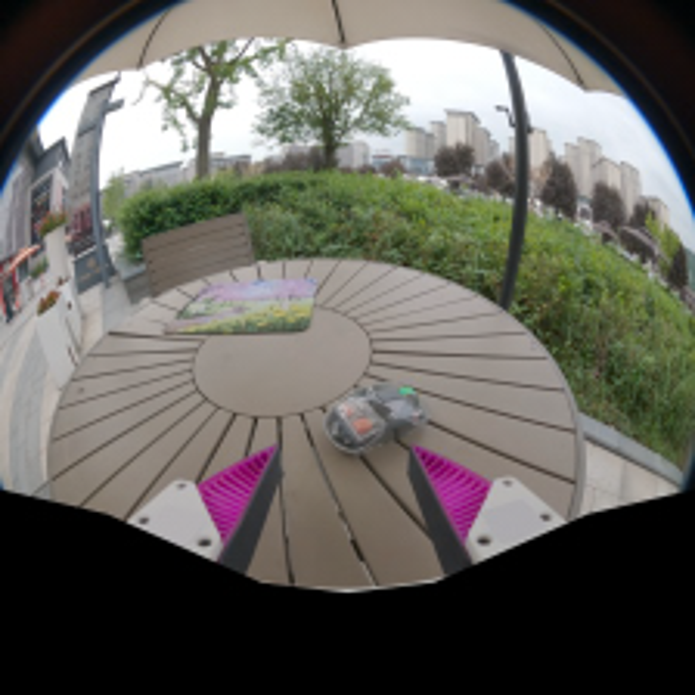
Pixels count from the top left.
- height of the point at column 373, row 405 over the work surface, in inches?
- Relative to the work surface, the height of the point at column 373, row 405 is 0.8 inches.
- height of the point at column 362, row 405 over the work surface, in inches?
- The point at column 362, row 405 is 0.8 inches above the work surface.
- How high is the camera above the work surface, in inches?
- The lens's height over the work surface is 8.3 inches.
